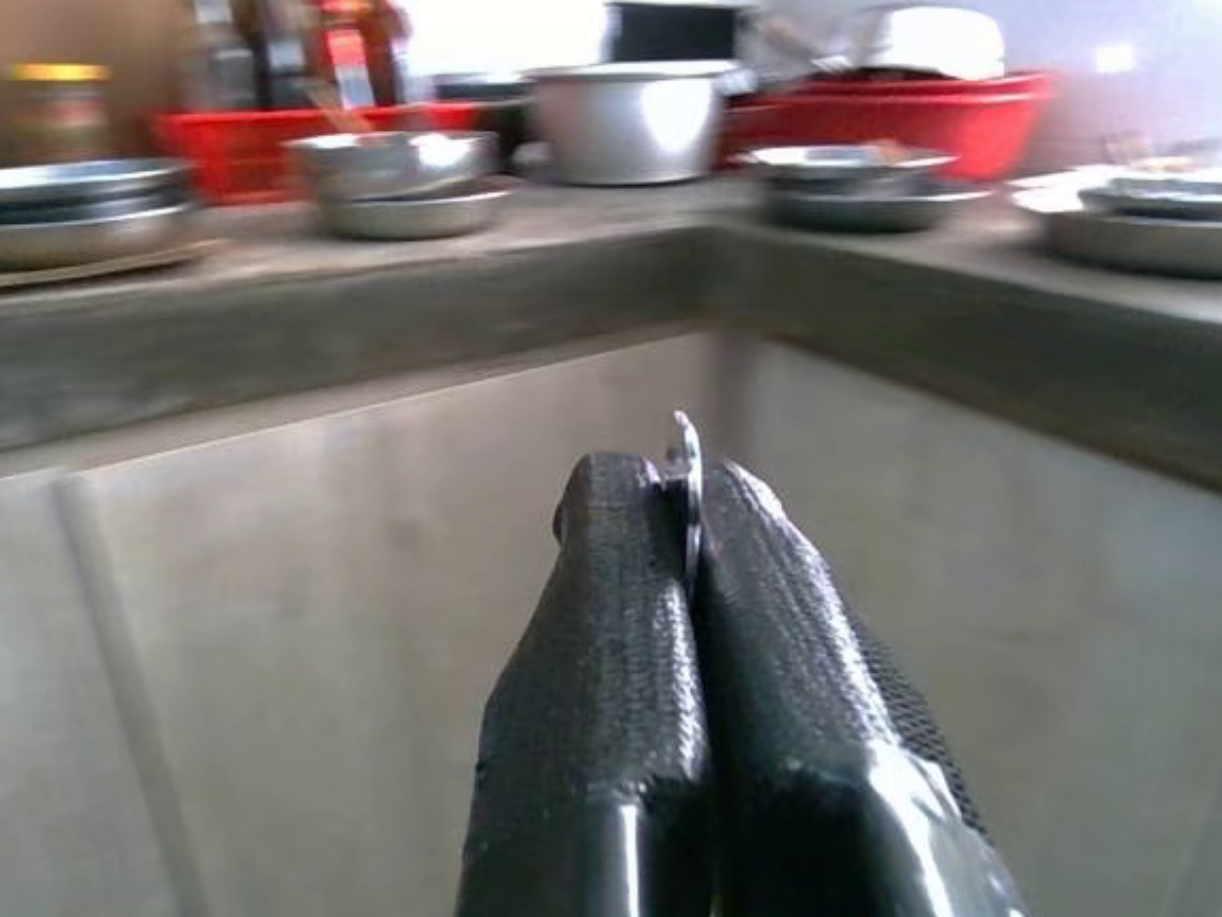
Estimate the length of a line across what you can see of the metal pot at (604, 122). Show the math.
Actual size ≈ 19.3 cm
Edges: (536, 122), (719, 122)
Apparent size = 719 - 536 = 183 px
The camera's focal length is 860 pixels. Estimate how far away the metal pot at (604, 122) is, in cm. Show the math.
Depth = focal length · actual size / apparent size = 860 · 19.3 / 183 = 90.7 cm
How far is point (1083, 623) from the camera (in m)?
0.529
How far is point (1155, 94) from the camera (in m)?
0.902
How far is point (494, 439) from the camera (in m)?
0.626
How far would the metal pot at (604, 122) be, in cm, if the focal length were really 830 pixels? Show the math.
Depth = focal length · actual size / apparent size = 830 · 19.3 / 183 = 87.5 cm
